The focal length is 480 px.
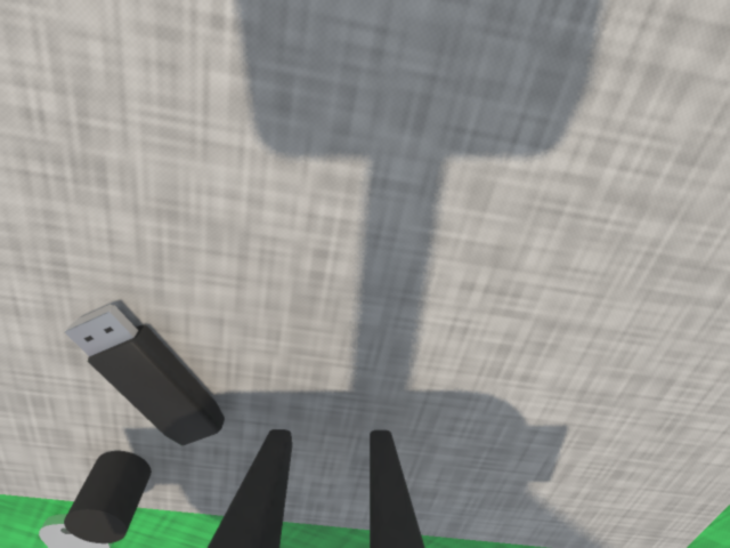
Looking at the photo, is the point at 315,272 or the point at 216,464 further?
the point at 216,464

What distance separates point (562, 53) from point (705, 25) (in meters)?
0.026

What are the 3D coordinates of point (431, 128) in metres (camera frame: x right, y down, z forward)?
(0.014, -0.030, 0.097)

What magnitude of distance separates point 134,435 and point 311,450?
54mm

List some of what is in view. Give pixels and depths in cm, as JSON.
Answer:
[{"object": "cap", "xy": [108, 498], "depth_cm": 13.4}, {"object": "plug", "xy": [147, 375], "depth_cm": 12.1}]

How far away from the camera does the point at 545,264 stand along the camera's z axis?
11.4cm

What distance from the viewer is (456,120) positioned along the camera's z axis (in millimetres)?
96

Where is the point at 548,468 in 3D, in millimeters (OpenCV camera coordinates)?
(60, 63, 155)

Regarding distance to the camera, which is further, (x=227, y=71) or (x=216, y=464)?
(x=216, y=464)

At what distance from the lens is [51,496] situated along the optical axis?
15.9 cm

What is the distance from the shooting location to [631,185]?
0.340 ft

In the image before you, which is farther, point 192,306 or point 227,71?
point 192,306

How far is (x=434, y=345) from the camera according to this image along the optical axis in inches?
4.99

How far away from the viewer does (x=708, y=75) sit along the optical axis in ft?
0.302

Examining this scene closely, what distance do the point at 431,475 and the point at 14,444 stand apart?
13.0cm

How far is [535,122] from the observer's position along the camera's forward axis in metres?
0.096

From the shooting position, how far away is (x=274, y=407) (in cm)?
13.8
